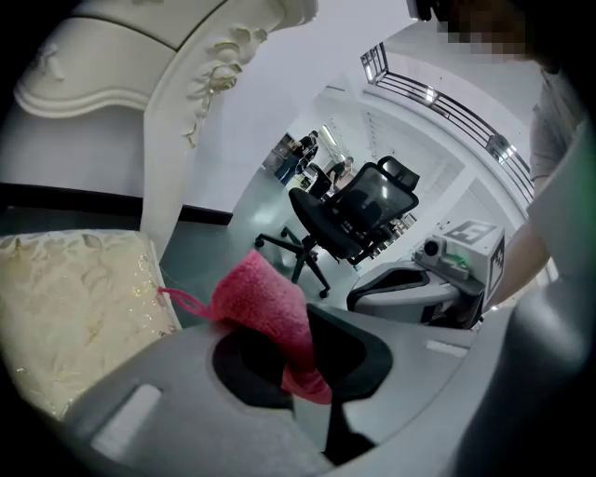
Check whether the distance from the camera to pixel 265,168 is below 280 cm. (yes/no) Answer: no
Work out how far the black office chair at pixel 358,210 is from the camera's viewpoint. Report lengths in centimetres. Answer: 100.7
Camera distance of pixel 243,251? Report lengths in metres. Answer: 0.830
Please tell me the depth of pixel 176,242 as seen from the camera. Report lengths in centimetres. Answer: 54.2
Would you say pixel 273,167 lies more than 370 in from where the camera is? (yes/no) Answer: no
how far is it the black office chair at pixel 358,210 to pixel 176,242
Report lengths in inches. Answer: 45.7
